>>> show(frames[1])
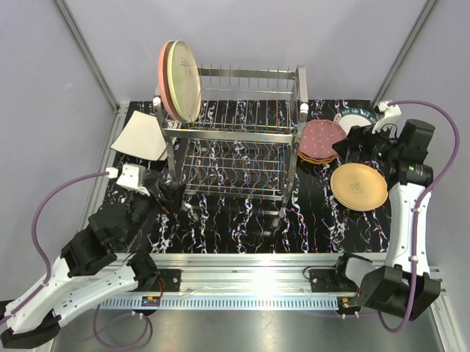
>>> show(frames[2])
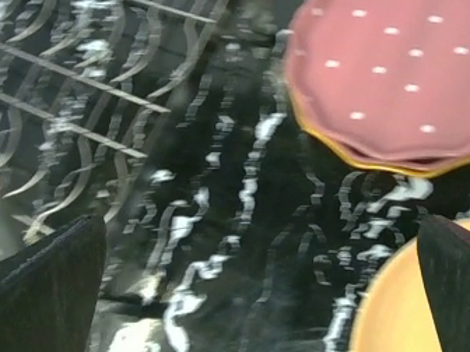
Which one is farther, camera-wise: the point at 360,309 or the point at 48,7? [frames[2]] That would be the point at 48,7.
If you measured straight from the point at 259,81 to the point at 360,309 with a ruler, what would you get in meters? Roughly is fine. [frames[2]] My estimate is 0.21 meters.
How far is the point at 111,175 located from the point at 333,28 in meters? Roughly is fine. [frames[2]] 0.23 meters or so.
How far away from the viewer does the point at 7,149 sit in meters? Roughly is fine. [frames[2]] The point at 7,149 sits about 0.52 meters away.
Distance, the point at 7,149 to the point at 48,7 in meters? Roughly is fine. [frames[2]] roughly 0.15 meters
